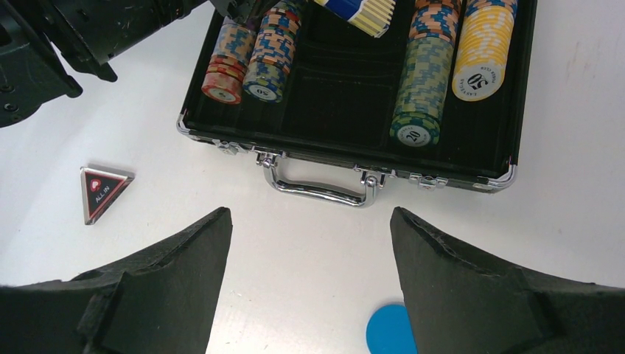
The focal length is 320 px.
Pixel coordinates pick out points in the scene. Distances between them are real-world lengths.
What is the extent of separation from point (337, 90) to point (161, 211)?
0.729 feet

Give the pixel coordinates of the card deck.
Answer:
(354,15)

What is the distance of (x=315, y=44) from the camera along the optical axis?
1.031ft

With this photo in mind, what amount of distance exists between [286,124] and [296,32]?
0.300 feet

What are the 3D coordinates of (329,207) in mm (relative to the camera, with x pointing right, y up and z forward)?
(13, -28, 296)

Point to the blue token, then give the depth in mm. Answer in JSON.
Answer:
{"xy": [388, 332], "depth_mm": 259}

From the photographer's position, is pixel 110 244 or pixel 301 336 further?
pixel 110 244

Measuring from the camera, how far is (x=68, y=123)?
15.54 inches

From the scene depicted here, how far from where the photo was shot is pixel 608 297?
0.138 feet

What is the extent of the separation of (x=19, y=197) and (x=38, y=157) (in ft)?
0.17

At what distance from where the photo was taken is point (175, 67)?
37.5cm

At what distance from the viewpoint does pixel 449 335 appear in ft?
0.28

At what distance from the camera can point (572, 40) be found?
0.910ft

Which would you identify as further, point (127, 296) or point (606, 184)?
point (606, 184)

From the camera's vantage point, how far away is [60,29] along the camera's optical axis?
17.2cm

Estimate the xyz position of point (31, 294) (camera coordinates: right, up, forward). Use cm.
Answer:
(-3.8, -1.6, 4.3)

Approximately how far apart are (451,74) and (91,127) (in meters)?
0.41

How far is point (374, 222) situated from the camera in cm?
28.4

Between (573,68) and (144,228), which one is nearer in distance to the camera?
(573,68)
